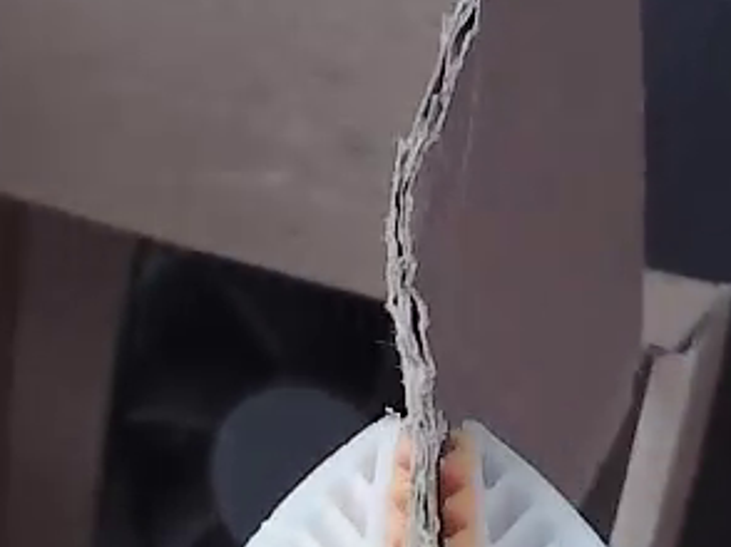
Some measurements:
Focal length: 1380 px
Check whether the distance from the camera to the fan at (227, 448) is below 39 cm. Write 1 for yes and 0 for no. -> 1
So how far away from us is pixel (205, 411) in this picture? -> 28.4 cm.
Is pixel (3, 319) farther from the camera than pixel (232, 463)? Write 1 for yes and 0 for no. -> 1
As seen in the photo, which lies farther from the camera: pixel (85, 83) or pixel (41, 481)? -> Pixel (41, 481).
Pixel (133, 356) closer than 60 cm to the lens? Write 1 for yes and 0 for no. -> 1
